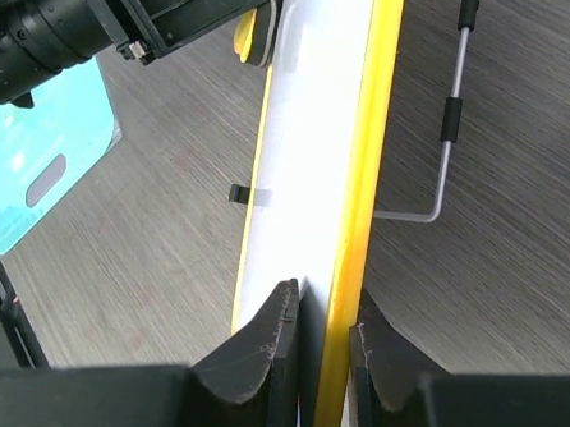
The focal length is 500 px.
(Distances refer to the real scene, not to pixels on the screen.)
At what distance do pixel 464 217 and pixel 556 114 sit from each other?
0.080m

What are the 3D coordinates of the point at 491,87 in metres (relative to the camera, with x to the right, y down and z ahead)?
(0.130, -0.079, 0.307)

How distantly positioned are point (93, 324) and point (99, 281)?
0.041m

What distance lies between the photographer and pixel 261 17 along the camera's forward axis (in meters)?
0.360

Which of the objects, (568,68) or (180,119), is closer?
(568,68)

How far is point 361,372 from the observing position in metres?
0.084

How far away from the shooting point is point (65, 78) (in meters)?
0.606

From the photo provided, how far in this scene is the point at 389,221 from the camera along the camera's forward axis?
13.12 inches

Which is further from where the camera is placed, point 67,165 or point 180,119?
point 67,165

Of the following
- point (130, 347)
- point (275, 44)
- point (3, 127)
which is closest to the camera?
point (275, 44)

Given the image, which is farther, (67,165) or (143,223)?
(67,165)

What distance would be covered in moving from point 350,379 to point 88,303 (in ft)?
1.515

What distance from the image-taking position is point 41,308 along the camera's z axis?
0.560m

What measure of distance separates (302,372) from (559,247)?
8.27 inches

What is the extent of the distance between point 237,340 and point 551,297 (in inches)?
9.06

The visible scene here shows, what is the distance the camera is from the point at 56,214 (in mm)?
572

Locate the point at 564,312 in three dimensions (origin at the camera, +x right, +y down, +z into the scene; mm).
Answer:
(155, 55, 260)

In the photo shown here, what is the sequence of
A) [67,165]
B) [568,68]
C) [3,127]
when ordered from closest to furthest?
[568,68]
[67,165]
[3,127]

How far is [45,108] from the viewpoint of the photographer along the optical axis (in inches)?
24.51

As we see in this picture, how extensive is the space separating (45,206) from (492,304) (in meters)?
0.498

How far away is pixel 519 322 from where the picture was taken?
0.273 metres

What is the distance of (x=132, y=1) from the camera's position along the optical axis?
0.335m

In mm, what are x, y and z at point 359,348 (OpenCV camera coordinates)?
(14, 26, 94)
